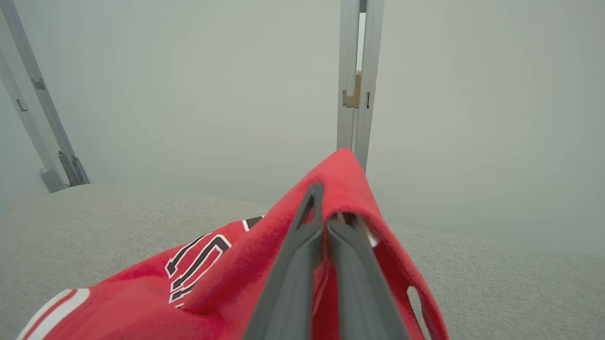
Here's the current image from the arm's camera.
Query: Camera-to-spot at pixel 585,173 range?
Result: Roughly 48.5 cm from the viewpoint.
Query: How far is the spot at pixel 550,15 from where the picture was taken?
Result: Roughly 40.1 cm.
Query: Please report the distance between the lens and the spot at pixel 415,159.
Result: Close to 58.8 cm.
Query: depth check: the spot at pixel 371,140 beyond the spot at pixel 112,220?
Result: Yes.
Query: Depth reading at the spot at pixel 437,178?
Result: The camera is 59.0 cm from the spot at pixel 437,178.
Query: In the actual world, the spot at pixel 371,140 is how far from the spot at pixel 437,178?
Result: Estimated: 17.4 cm.
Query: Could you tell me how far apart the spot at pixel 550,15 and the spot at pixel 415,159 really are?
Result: Close to 34.2 cm.
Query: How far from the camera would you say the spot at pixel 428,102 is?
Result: Its depth is about 52.6 cm.
